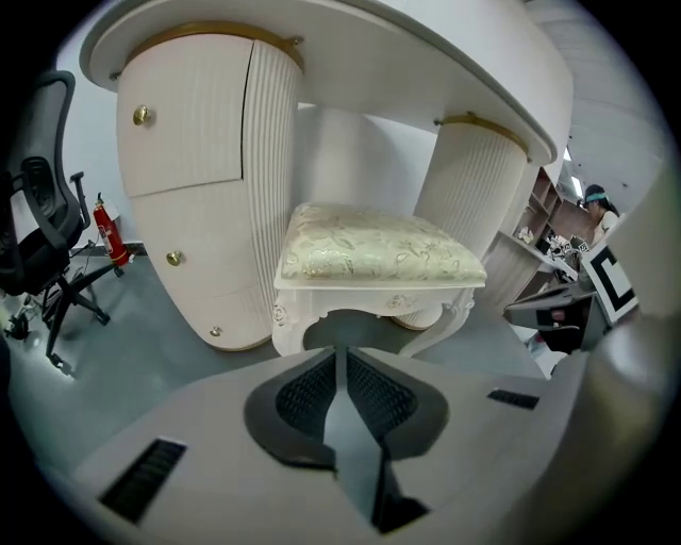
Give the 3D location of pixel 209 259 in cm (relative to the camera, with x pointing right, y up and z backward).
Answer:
(-22.4, 2.0, -22.7)

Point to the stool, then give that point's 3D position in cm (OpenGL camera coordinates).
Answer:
(378, 256), at (4.1, 1.7, -17.6)

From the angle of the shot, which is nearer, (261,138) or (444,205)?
(261,138)

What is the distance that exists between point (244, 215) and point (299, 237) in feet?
0.424

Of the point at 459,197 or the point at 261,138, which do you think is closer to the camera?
the point at 261,138

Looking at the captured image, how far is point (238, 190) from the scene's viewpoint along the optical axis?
206mm

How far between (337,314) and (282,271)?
0.461m

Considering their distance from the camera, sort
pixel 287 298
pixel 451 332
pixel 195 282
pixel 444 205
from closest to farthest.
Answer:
pixel 287 298
pixel 195 282
pixel 451 332
pixel 444 205

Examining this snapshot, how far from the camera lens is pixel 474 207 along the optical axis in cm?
33.7

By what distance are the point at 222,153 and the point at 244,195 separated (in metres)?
0.070

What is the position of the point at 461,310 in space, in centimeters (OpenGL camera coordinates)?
(23.2, -7.6, -26.4)

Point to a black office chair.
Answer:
[42,234]

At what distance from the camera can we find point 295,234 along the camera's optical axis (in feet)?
0.648

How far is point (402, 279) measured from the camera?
0.597 ft

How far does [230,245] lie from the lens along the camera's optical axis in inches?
9.43

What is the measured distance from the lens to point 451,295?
24.1 cm

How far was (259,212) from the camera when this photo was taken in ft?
0.834

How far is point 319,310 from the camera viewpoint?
0.635 feet

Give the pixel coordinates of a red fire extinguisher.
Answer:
(105,230)

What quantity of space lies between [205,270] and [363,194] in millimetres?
633
